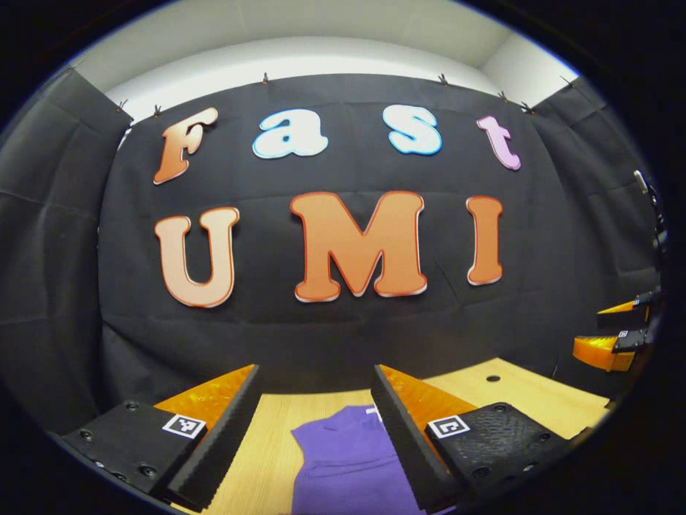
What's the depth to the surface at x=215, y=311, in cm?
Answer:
Depth: 58.7 cm.
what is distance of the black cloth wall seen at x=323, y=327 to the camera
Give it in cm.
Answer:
It's 62.3 cm away.
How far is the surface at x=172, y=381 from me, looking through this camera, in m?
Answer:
It's 0.585 m away.
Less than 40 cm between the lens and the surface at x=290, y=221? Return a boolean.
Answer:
False
